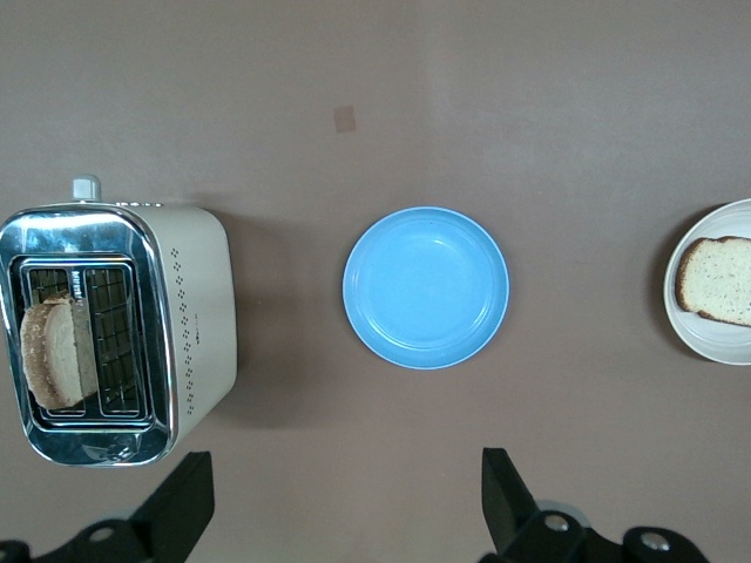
Operator: To bring the blue plate at (426,275) to the toaster at (142,270), should the robot move it toward the left or the right side of the image?
Robot: Left.
Operator: Which way in the image should the gripper move, vertically, to back off from the blue plate at (426,275)? Reply with up or down.
Robot: Down.
Operator: Quick one: down or up in the image to get the gripper clear of the toaster at (142,270)?
Robot: Down.
